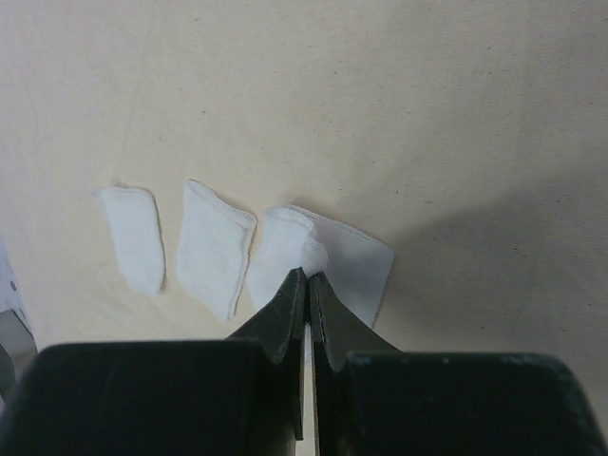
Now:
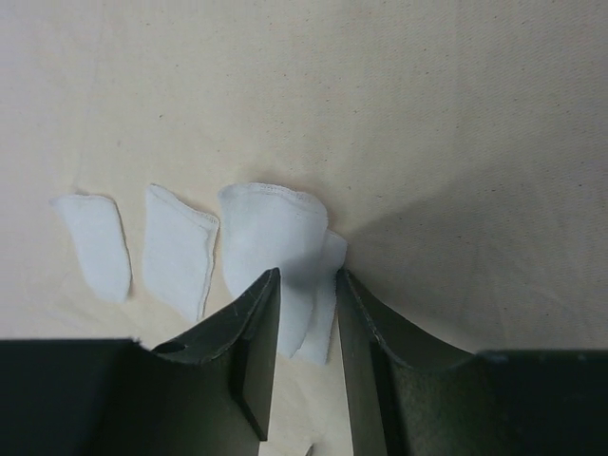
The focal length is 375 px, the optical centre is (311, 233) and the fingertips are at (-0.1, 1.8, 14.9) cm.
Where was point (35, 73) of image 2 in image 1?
[84, 67]
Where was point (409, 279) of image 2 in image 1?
[456, 292]
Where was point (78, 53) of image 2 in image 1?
[126, 48]
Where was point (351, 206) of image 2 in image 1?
[398, 212]
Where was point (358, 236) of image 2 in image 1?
[403, 244]
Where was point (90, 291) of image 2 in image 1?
[124, 282]
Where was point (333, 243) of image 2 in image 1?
[378, 253]
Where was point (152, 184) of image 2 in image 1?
[191, 180]
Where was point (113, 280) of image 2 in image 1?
[147, 273]
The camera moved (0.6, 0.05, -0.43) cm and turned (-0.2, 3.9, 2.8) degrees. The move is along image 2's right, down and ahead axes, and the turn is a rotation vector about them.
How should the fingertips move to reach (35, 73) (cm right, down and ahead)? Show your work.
In image 1: (84, 67)
Lens distortion: small
Without the rotation = (84, 67) rotated by (0.2, -3.9, -2.8) degrees = (39, 70)
Disparity in x = 39 - 35 = 4 px, too small to triangulate
Depth ~ 21.1 cm
Right of the camera ~ -15.8 cm
Down from the camera ~ -9.2 cm
Offset = (right, down, depth) - fingertips = (-15.8, -9.2, 21.1) - (-0.1, 1.8, 14.9) = (-15.7, -11.0, 6.2) cm
Between the fingers? no
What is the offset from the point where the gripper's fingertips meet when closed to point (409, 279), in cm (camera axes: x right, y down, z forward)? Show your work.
In image 1: (456, 292)
Lens distortion: small
Without the rotation = (456, 292) rotated by (0.2, -3.9, -2.8) degrees = (430, 283)
Disparity in x = 430 - 409 = 21 px
Pixels from centre = 430 - 311 = 119 px
Depth = (focal length * move right - pixels from centre * move ahead) / disparity = (375 * 0.6 - 119 * (-0.43)) / 21 = (225 - (-51.17)) / 21 = 276.17 / 21 = 13.2 cm
Right of the camera = (x - centre x) * depth / focal length = (409 - 311) * 13.2 / 375 = 3.4 cm
Down from the camera = (y - centre y) * depth / focal length = (279 - 233) * 13.2 / 375 = 1.6 cm
Offset = (right, down, depth) - fingertips = (3.4, 1.6, 13.2) - (-0.1, 1.8, 14.9) = (3.5, -0.2, -1.7) cm
Between the fingers? maybe
